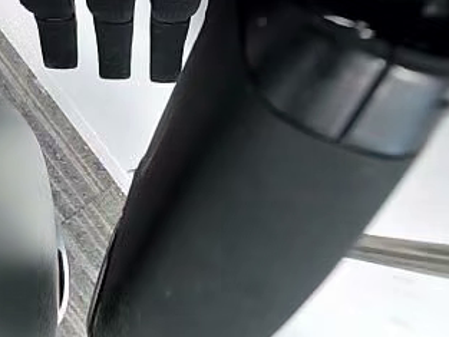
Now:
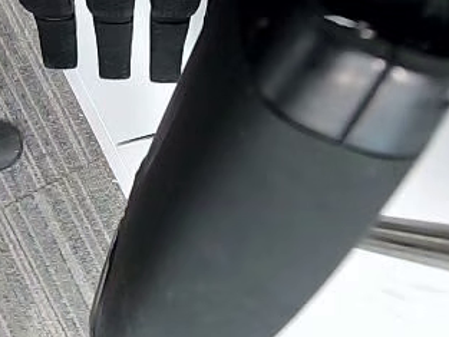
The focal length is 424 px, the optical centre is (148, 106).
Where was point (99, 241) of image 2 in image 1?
hidden
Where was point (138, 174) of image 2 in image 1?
on the gripper
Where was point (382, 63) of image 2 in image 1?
on the gripper
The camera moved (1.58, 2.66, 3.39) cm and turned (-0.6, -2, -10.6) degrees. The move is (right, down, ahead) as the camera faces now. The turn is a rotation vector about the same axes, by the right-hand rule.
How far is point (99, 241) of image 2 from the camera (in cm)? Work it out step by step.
Match in image 1: hidden, so can't triangulate
Depth by eye ≈ 58.2 cm
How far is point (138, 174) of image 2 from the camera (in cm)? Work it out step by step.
Match in image 1: it moves with the camera, so can't triangulate
Depth by eye ≈ 6.7 cm
